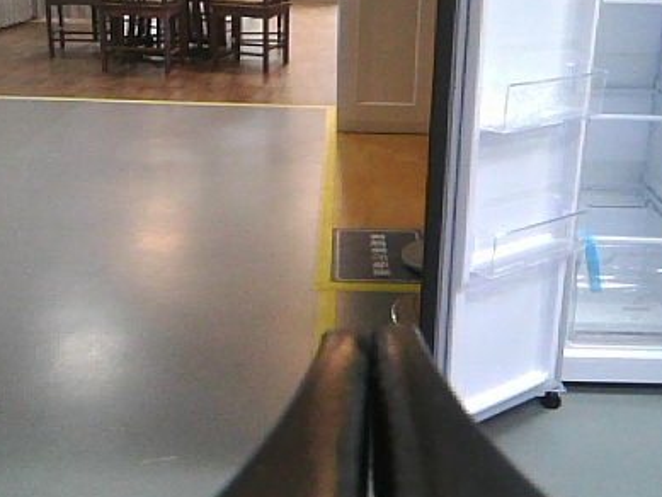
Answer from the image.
[request] Could you tell me how far apart the point at (x=397, y=268) and the point at (x=615, y=378) really are? Answer in metres. Tell me briefly.
[reply] That's roughly 0.81 m.
[request] Need the farther of the point at (x=397, y=268) and the point at (x=615, y=378) from the camera. Tell me briefly.
[reply] I think the point at (x=397, y=268).
[request] How much distance separates the camera from the point at (x=145, y=302)? Answer in metres. Tell me briefly.
[reply] That's 2.32 m.
[request] How far back from the lens is the point at (x=630, y=344)? Answer in metres. Tell me briefly.
[reply] That's 1.92 m.
[request] I need the depth offset of the point at (x=298, y=320) relative to the point at (x=456, y=429), please. Answer in metres. Tell me briefly.
[reply] The point at (x=298, y=320) is farther by 2.13 m.
[request] What's the length of the vector from the point at (x=298, y=320) to the point at (x=630, y=344)? Answer in metres. Tell me briefly.
[reply] 0.82 m or so.
